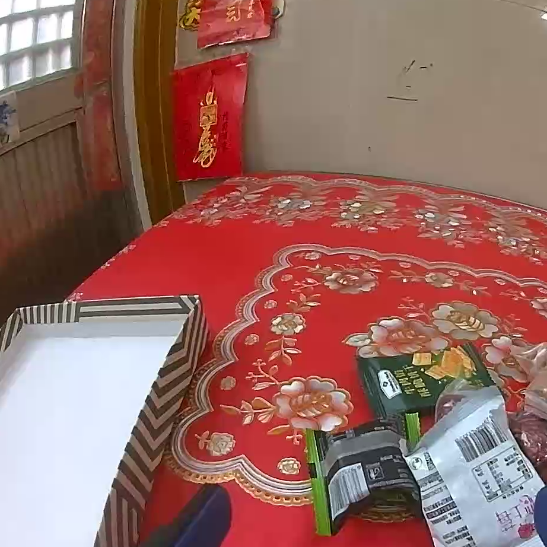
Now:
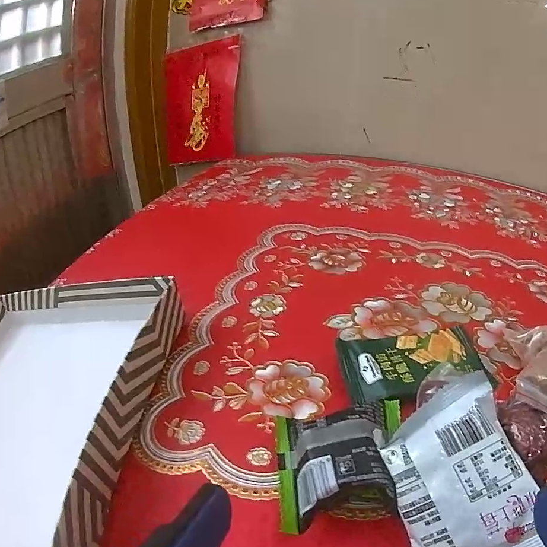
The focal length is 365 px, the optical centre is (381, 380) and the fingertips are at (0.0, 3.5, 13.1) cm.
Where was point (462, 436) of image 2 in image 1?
[479, 444]
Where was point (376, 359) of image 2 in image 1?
[395, 375]
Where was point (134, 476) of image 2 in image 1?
[166, 485]
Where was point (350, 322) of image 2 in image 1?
[368, 340]
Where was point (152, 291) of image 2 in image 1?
[178, 309]
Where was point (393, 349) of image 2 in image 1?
[409, 366]
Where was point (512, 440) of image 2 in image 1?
[522, 446]
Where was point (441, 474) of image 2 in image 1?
[461, 478]
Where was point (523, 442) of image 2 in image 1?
[532, 448]
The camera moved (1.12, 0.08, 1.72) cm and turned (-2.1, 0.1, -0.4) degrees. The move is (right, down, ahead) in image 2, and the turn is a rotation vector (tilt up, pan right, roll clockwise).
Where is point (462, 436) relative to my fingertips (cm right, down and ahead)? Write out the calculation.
In image 1: (479, 444)
Lens distortion: too large to triangulate
Estimated depth: about 14.0 cm
Right of the camera = (x - centre x) * depth / focal length = (462 - 381) * 14.0 / 365 = 3.1 cm
Down from the camera = (y - centre y) * depth / focal length = (436 - 380) * 14.0 / 365 = 2.1 cm
From the fingertips = (right, down, depth) - fingertips = (3.1, 2.1, 14.0) - (0.0, 3.5, 13.1) = (3.1, -1.4, 0.9) cm
If I closed now, would that point be between the fingertips? maybe
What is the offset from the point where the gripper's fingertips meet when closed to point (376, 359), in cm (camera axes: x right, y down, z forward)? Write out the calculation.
In image 1: (395, 375)
Lens distortion: small
Corrected for the turn = (395, 375) rotated by (2.1, -0.1, 0.4) degrees = (394, 362)
Shift in x = 394 - 376 = 18 px
Pixels from centre = 394 - 381 = 13 px
Depth = (focal length * move right - pixels from centre * move ahead) / shift = (365 * 1.12 - 13 * 1.72) / 18 = (408.8 - 22.36) / 18 = 386.44 / 18 = 21.5 cm
Right of the camera = (x - centre x) * depth / focal length = (376 - 381) * 21.5 / 365 = -0.3 cm
Down from the camera = (y - centre y) * depth / focal length = (359 - 380) * 21.5 / 365 = -1.2 cm
From the fingertips = (right, down, depth) - fingertips = (-0.3, -1.2, 21.5) - (0.0, 3.5, 13.1) = (-0.3, -4.7, 8.4) cm
If I closed now, would that point be between the fingertips? no
